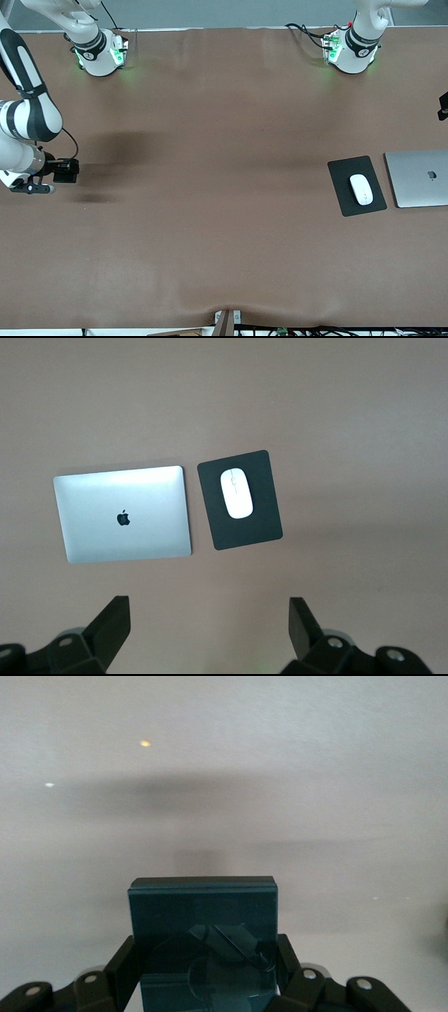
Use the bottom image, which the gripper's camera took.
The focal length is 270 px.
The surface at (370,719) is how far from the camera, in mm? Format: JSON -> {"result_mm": 188}
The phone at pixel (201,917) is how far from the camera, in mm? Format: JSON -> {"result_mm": 127}
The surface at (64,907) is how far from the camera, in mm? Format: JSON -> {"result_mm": 242}
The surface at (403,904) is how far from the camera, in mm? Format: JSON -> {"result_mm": 229}
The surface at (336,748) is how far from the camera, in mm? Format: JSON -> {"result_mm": 194}
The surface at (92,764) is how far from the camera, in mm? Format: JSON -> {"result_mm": 204}
